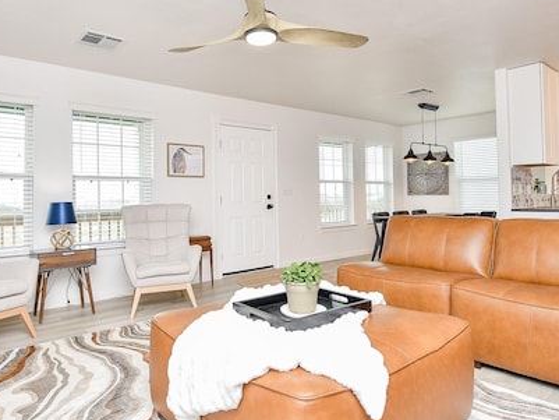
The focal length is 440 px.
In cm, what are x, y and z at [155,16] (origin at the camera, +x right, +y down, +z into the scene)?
(-89, -139, 306)

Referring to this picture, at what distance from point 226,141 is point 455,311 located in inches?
148

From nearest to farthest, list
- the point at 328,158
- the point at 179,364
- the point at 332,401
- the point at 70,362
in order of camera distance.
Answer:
the point at 332,401
the point at 179,364
the point at 70,362
the point at 328,158

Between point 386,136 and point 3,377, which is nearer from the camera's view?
point 3,377

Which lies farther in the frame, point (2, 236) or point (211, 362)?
point (2, 236)

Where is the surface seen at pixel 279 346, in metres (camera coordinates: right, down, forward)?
(0.00, 0.47, 1.55)

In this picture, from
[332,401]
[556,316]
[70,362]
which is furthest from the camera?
[70,362]

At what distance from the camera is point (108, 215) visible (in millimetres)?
4698

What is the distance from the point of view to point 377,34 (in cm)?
349

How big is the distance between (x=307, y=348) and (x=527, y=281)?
1872 millimetres

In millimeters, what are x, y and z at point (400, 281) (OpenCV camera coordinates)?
(799, 464, 2945)

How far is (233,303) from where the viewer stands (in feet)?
7.05

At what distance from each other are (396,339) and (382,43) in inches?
110

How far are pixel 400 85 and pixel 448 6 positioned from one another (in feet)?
7.29

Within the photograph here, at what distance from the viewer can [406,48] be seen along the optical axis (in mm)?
3859

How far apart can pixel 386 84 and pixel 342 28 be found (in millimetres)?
1989

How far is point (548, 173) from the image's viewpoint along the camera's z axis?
588 cm

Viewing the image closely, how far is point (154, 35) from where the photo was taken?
344 centimetres

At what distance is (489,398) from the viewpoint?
2.29 m

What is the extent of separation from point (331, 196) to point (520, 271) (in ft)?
14.6

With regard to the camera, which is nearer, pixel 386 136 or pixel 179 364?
pixel 179 364

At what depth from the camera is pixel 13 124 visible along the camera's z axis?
4.05m

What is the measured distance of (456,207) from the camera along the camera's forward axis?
25.4 ft
